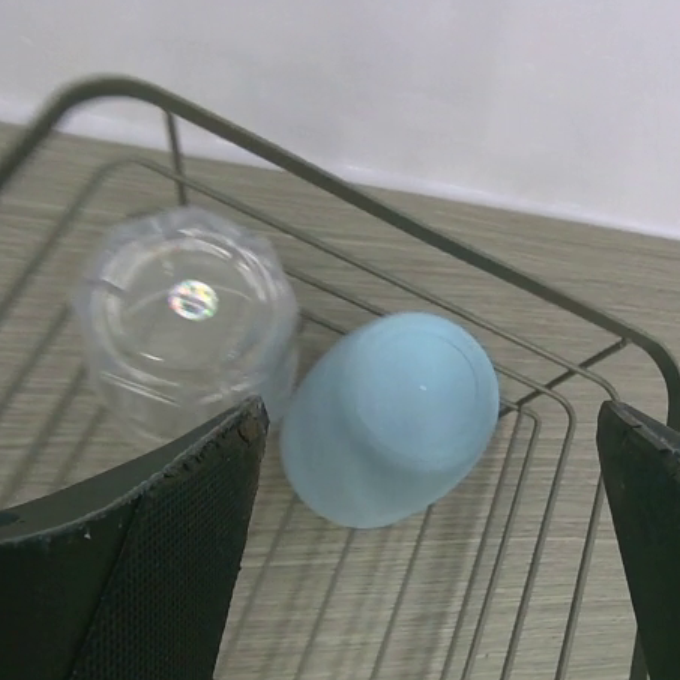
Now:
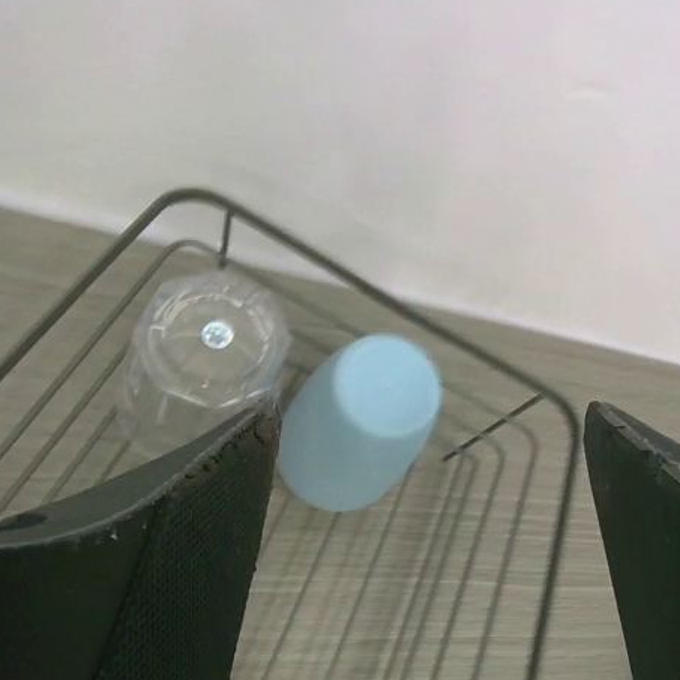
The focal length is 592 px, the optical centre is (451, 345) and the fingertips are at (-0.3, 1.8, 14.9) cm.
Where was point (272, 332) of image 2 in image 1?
[270, 290]
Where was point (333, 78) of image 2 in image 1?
out of view
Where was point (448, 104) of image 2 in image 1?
out of view
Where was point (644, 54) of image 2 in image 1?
out of view
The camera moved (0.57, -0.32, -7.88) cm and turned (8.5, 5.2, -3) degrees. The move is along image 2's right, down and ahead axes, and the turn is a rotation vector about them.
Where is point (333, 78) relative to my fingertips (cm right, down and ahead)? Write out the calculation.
Match in image 1: out of view, so can't triangulate
Depth by eye ≈ 29.3 cm
Right of the camera = (x - centre x) · depth / focal length = (333 - 451) · 29.3 / 592 = -5.8 cm
Down from the camera = (y - centre y) · depth / focal length = (78 - 345) · 29.3 / 592 = -13.2 cm
From the fingertips = (right, down, depth) - fingertips = (-5.8, -13.2, 29.3) - (-0.3, 1.8, 14.9) = (-5.5, -15.0, 14.4) cm
If I closed now, would that point be between the fingertips? no
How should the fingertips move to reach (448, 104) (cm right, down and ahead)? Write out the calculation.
Match in image 1: out of view, so can't triangulate
Depth by eye ≈ 30.6 cm
Right of the camera = (x - centre x) · depth / focal length = (448 - 451) · 30.6 / 592 = -0.2 cm
Down from the camera = (y - centre y) · depth / focal length = (104 - 345) · 30.6 / 592 = -12.5 cm
From the fingertips = (right, down, depth) - fingertips = (-0.2, -12.5, 30.6) - (-0.3, 1.8, 14.9) = (0.1, -14.3, 15.7) cm
If I closed now, would that point be between the fingertips? no
